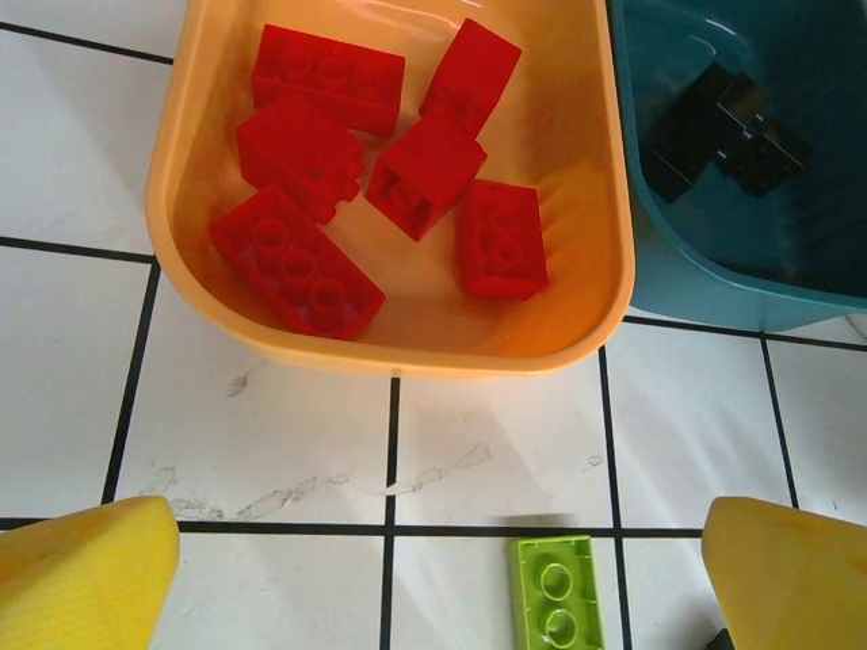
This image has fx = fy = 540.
the depth move for the dark teal tub at [787, 233] to reach the lime green brick at [556, 603], relative to the camera, is closer
To line the lime green brick at [556, 603] up with the gripper, the robot's other arm would have to move it in this image to the left.
Moving the dark teal tub at [787, 233] over to the lime green brick at [556, 603] requires a horizontal shift in the frame to the left.
